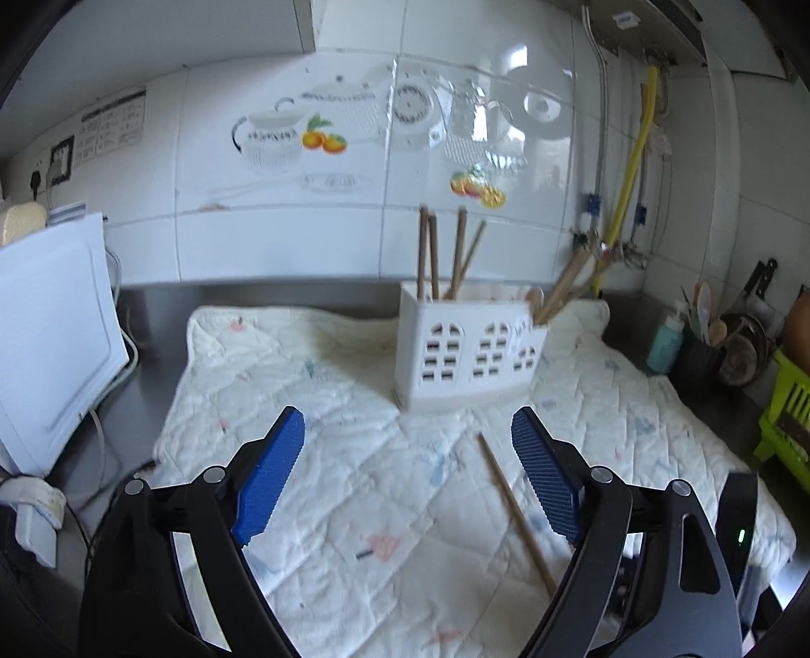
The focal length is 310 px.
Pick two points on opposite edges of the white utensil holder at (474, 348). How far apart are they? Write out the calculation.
Real span ≈ 14.9 cm
Opposite edges: (470, 402), (471, 284)
Apparent span = √((471 − 470)² + (402 − 284)²) = 118 px
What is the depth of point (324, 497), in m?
0.240
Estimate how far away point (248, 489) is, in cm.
6.6
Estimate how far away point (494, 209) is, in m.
0.474
